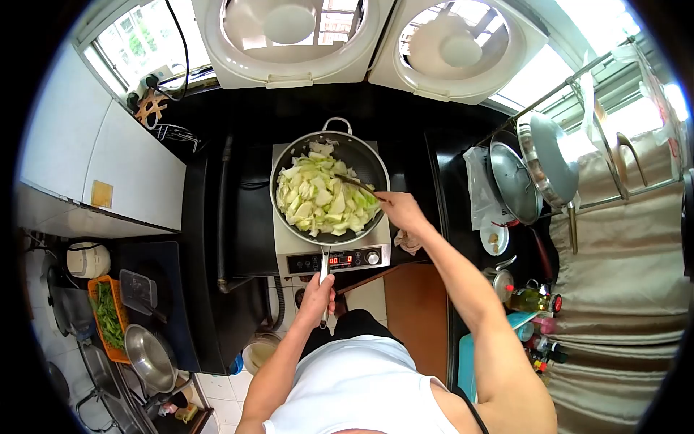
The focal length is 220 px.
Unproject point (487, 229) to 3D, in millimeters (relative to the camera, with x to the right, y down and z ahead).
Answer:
(471, 17, 718)

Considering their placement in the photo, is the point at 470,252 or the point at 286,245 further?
the point at 470,252

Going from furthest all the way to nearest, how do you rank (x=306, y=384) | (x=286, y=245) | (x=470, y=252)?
(x=470, y=252)
(x=286, y=245)
(x=306, y=384)

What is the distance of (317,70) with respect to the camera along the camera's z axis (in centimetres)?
39.2

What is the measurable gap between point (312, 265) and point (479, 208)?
59.8 cm

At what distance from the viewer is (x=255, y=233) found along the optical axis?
1031 millimetres

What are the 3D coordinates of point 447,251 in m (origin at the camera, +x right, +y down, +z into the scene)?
(0.173, 0.054, 0.411)

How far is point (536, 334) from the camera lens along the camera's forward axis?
602 millimetres

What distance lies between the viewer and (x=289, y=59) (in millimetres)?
365

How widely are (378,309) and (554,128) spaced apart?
1373 millimetres

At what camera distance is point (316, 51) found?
1.239ft

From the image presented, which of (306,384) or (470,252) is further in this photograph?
(470,252)

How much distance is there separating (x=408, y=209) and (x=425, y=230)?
0.063 metres

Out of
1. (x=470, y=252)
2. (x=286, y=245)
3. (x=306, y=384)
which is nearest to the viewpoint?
(x=306, y=384)

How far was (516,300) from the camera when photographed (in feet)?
2.226

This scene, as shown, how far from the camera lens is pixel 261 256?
105.7 cm

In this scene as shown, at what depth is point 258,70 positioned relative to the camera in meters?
0.358

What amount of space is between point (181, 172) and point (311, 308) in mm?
572

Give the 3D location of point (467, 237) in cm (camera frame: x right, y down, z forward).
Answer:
(47.7, 5.4, 89.7)

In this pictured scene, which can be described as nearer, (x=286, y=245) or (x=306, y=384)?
(x=306, y=384)

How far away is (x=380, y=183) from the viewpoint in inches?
26.18

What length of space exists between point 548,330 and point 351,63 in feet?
3.553

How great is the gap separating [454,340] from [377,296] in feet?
2.624
